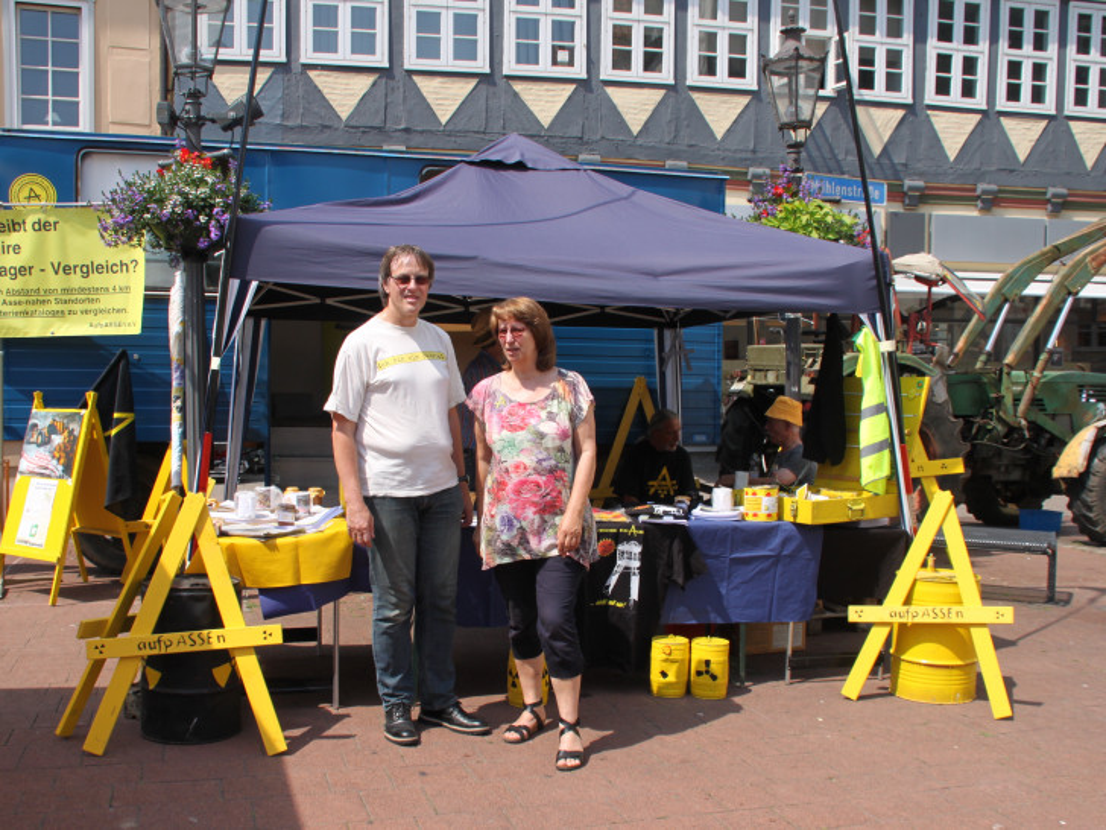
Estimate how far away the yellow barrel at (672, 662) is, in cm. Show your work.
Edges: (671, 634), (667, 698)
Real size: about 29.2 cm
Size in pixels = sqrt((671 - 667)^2 + (698 - 634)^2) = 64 px
Focal length: about 1110 px
Distance = focal length * real size / size in pixels = 1110 * 29.2 / 64 = 506.4 cm
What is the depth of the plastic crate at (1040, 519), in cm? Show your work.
Edges: (1018, 517), (1062, 522)
Real size: about 37.1 cm
Size in pixels = sqrt((1062 - 1018)^2 + (522 - 517)^2) = 44 px
Distance = focal length * real size / size in pixels = 1110 * 37.1 / 44 = 935.9 cm
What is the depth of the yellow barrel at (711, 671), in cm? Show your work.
Edges: (710, 636), (708, 699)
Real size: about 29.2 cm
Size in pixels = sqrt((710 - 708)^2 + (699 - 636)^2) = 63 px
Distance = focal length * real size / size in pixels = 1110 * 29.2 / 63 = 514.5 cm
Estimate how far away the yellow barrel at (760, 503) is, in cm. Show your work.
Edges: (742, 503), (778, 503)
Real size: about 17.4 cm
Size in pixels = 778 - 742 = 36 px
Distance = focal length * real size / size in pixels = 1110 * 17.4 / 36 = 536.5 cm
